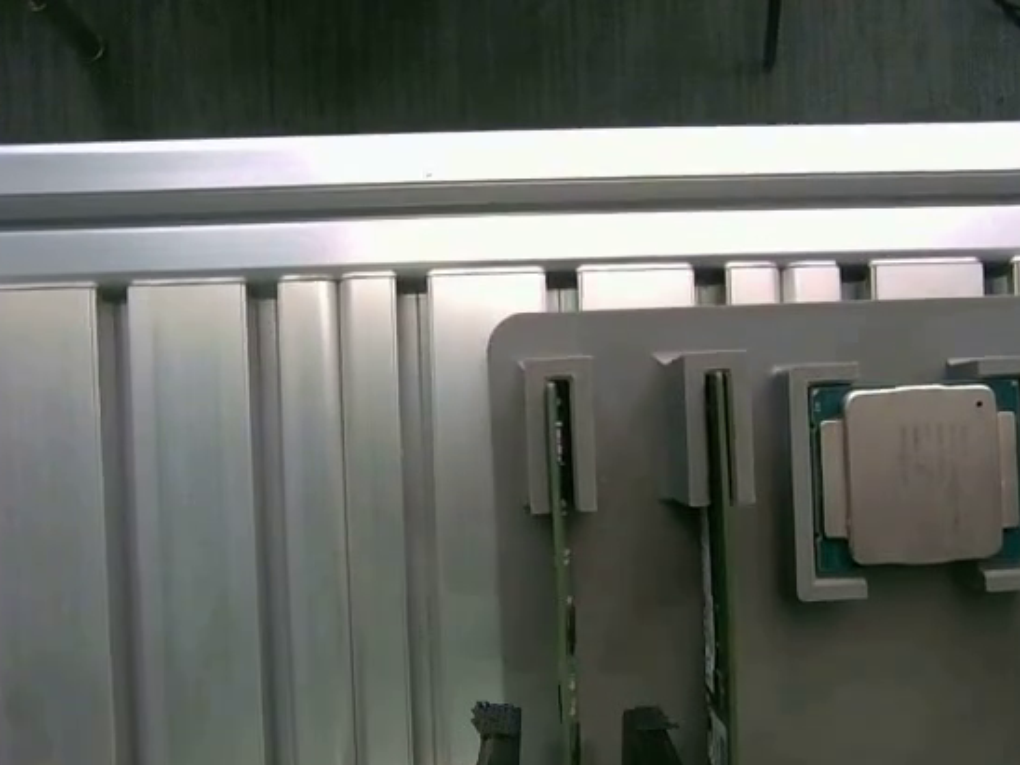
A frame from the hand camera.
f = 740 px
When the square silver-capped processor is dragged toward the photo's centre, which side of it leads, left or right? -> Left.
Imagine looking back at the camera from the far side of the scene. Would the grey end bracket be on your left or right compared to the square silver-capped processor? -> Right.
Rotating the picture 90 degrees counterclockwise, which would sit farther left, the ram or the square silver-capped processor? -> The square silver-capped processor.
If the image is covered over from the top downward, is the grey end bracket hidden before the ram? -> Yes.
